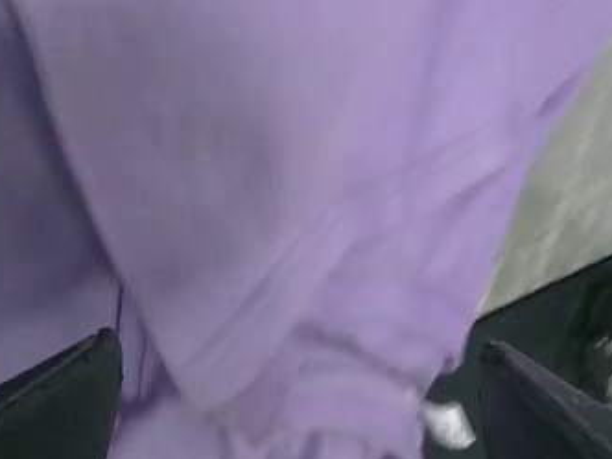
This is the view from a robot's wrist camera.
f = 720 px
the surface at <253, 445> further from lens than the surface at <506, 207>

no

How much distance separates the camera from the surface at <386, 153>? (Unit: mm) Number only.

251

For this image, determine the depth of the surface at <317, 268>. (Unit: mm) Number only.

252

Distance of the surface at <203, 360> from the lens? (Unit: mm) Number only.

213

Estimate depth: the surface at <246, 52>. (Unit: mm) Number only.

198

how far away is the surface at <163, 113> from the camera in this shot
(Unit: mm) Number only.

192

